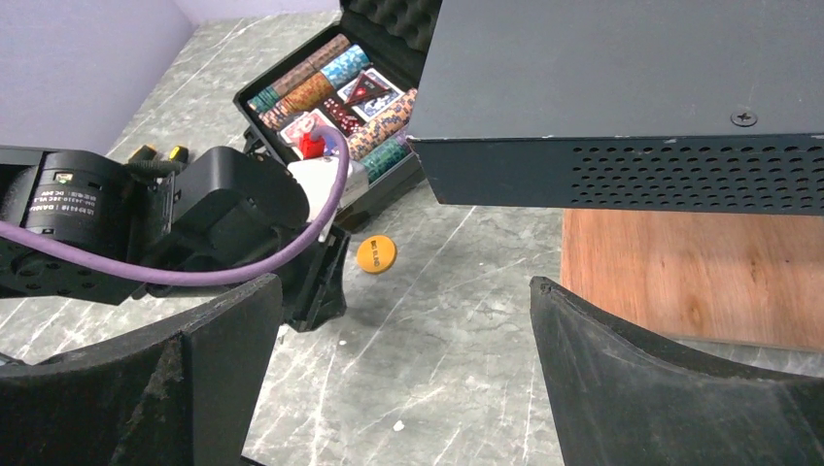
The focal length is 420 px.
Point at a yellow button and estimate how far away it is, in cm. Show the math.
Position in the image: (376, 249)
Edge pixels: (362, 268), (391, 240)
Apparent span = sqrt((391 - 362)^2 + (268 - 240)^2) = 40 px
Actual span ≈ 4.7 cm
Depth = focal length * actual span / apparent span = 420 * 4.7 / 40 = 49.4 cm
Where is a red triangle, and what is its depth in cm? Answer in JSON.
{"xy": [367, 89], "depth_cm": 59.5}
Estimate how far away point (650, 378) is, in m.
0.07
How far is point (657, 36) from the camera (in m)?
0.14
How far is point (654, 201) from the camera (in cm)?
14.8
